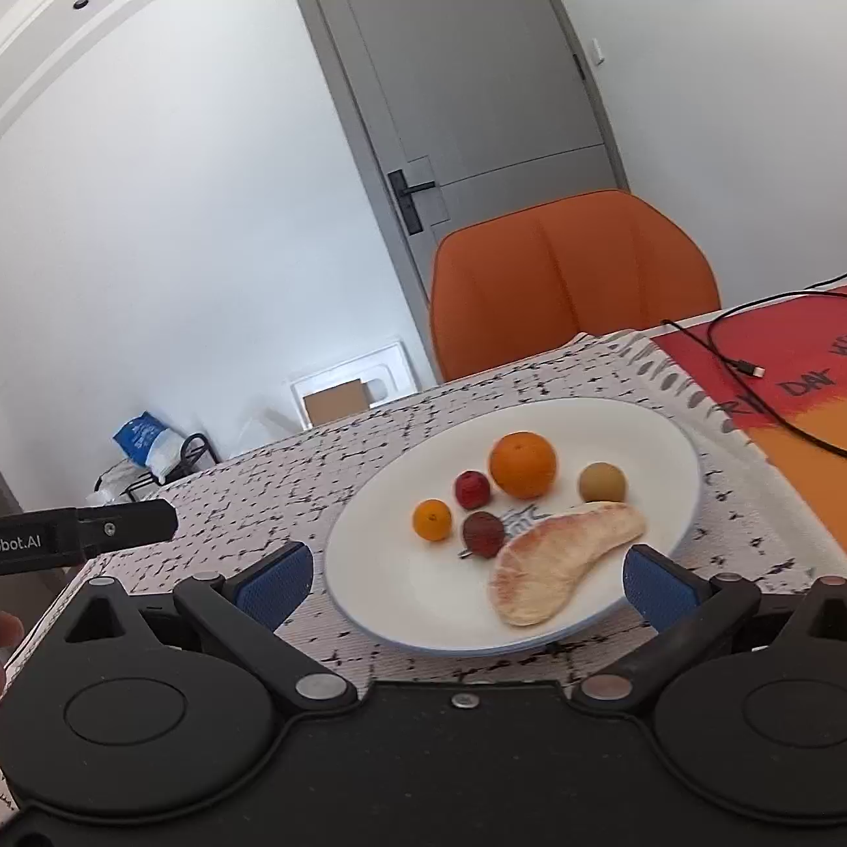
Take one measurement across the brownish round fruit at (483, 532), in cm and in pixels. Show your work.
True span ≈ 2.3 cm
Edges: (473, 553), (492, 515)
Span in the image = sqrt((492 - 473)^2 + (553 - 515)^2) = 42 px
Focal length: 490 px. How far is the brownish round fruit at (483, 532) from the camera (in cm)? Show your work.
Depth = focal length * true span / span in the image = 490 * 2.3 / 42 = 26.8 cm
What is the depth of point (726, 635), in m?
0.068
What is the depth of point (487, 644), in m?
0.170
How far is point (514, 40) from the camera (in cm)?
125.5
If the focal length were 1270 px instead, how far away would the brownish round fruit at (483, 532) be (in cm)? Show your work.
Depth = focal length * true span / span in the image = 1270 * 2.3 / 42 = 69.5 cm
